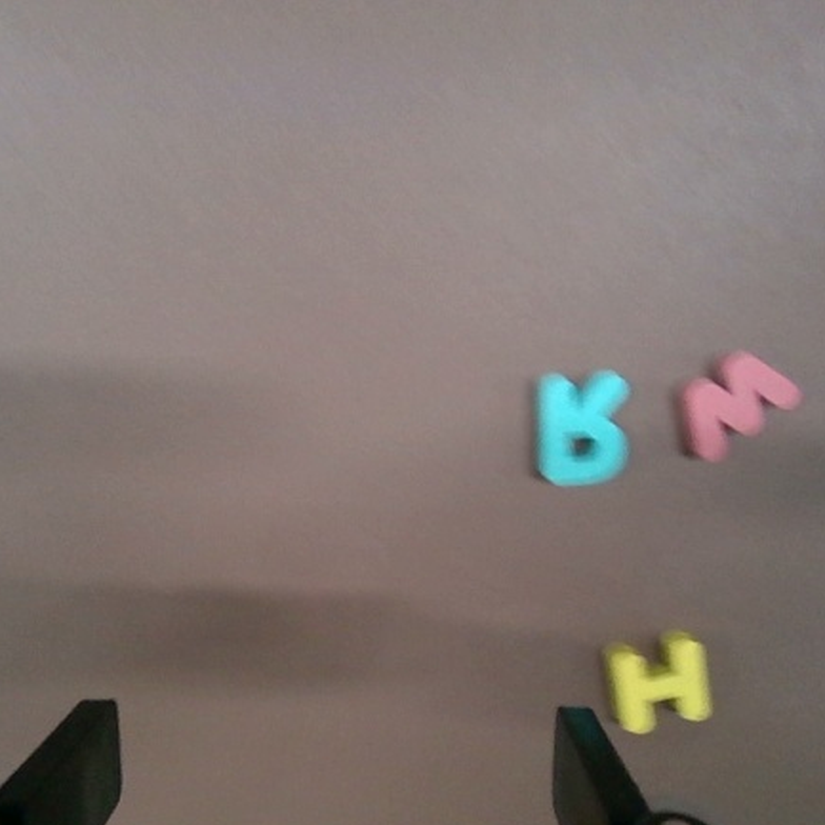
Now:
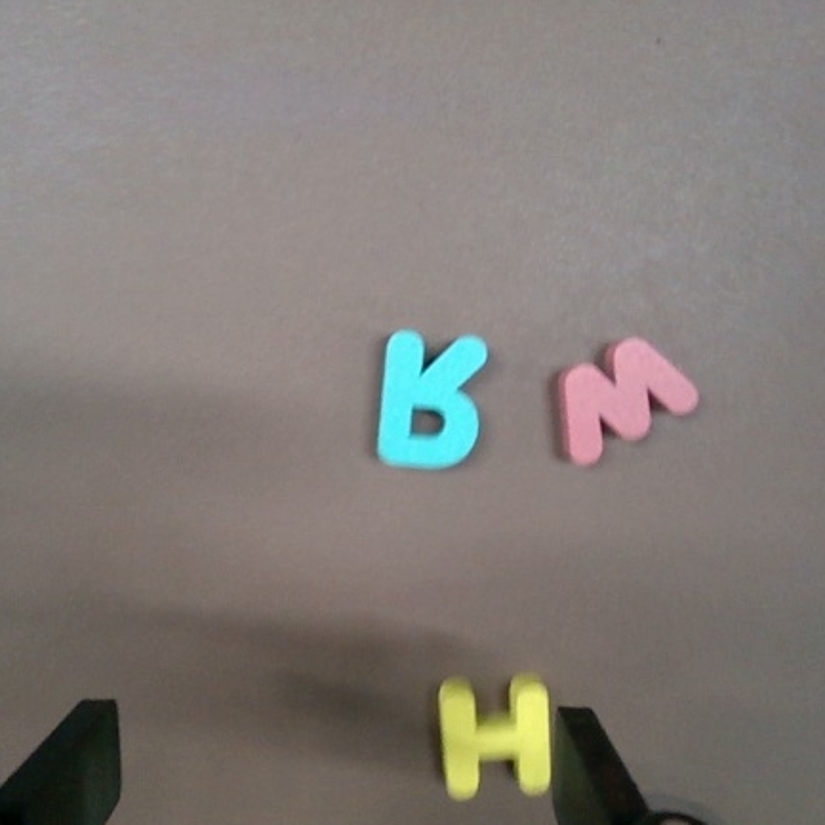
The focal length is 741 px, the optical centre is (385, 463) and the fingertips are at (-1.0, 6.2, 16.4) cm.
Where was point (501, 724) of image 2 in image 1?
[660, 672]
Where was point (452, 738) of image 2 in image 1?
[621, 685]
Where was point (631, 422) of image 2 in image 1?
[744, 419]
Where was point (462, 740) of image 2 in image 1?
[629, 686]
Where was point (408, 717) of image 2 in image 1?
[582, 674]
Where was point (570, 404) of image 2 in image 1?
[694, 413]
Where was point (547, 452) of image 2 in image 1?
[676, 451]
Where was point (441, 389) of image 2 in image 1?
[591, 419]
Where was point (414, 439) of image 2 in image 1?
[575, 461]
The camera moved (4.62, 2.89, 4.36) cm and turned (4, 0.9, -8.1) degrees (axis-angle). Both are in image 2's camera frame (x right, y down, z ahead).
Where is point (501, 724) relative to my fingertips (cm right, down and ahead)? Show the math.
In image 1: (660, 672)
Lens distortion: small
With the camera's turn undone = (660, 672) rotated by (-4, -0.9, 8.1) degrees = (617, 765)
Disparity in x = 617 − 501 = 116 px
Pixels from centre = 617 − 385 = 232 px
Depth = (focal length × move right − pixels from centre × move ahead) / disparity = (741 × 4.62 − 232 × 4.36) / 116 = (3423.42 − 1011.52) / 116 = 2411.9 / 116 = 20.8 cm
Right of the camera = (x − centre x) × depth / focal length = (501 − 385) × 20.8 / 741 = 3.3 cm
Down from the camera = (y − centre y) × depth / focal length = (724 − 463) × 20.8 / 741 = 7.3 cm
From the fingertips = (right, down, depth) − fingertips = (3.3, 7.3, 20.8) − (-1.0, 6.2, 16.4) = (4.3, 1.1, 4.4) cm
Would the fingertips close on that exact spot? no
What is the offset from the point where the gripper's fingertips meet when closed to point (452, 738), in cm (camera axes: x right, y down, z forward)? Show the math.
In image 1: (621, 685)
Lens distortion: small
With the camera's turn undone = (621, 685) rotated by (-4, -0.9, 8.1) degrees = (576, 773)
Disparity in x = 576 − 452 = 124 px
Pixels from centre = 576 − 385 = 191 px
Depth = (focal length × move right − pixels from centre × move ahead) / disparity = (741 × 4.62 − 191 × 4.36) / 124 = (3423.42 − 832.76) / 124 = 2590.66 / 124 = 20.9 cm
Right of the camera = (x − centre x) × depth / focal length = (452 − 385) × 20.9 / 741 = 1.9 cm
Down from the camera = (y − centre y) × depth / focal length = (738 − 463) × 20.9 / 741 = 7.8 cm
From the fingertips = (right, down, depth) − fingertips = (1.9, 7.8, 20.9) − (-1.0, 6.2, 16.4) = (2.9, 1.6, 4.5) cm
Would the fingertips close on that exact spot? no
